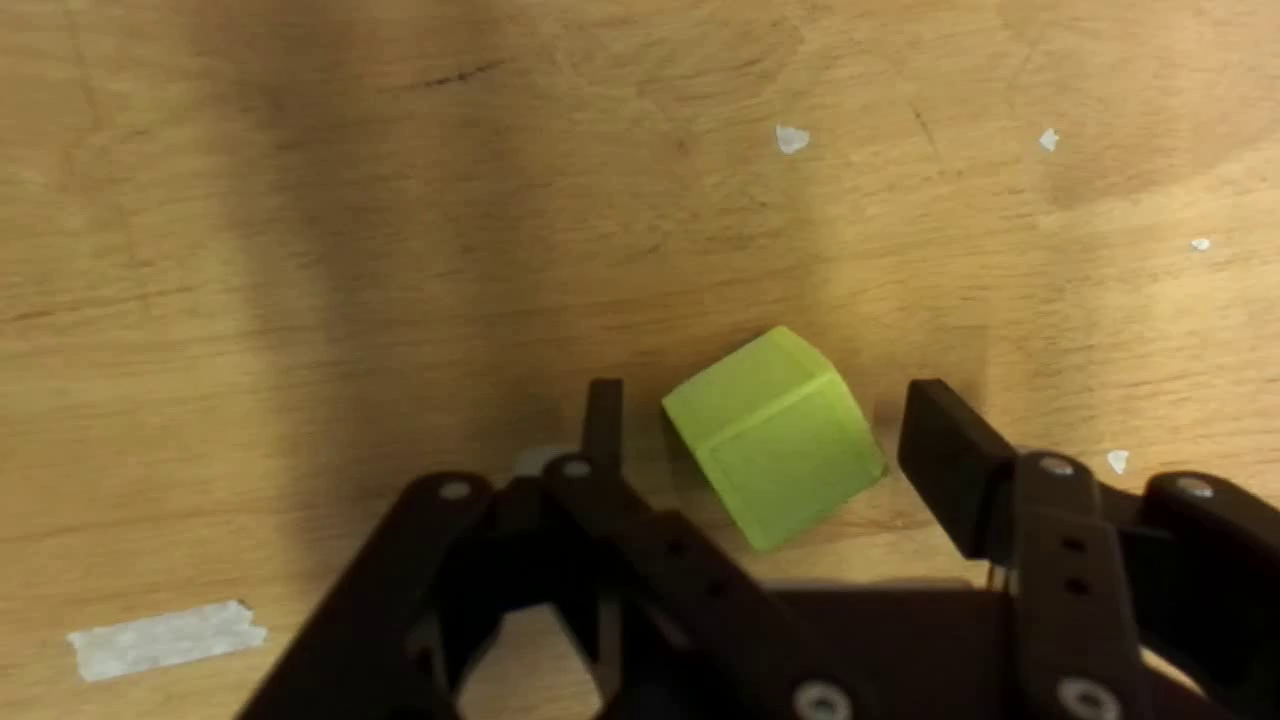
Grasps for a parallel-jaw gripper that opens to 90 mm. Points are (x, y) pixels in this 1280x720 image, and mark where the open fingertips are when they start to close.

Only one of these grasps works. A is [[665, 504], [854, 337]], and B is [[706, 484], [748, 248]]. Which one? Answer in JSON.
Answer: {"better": "A", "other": "finger_hits_object"}

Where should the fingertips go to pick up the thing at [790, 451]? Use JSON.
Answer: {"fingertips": [[655, 488], [864, 358]]}

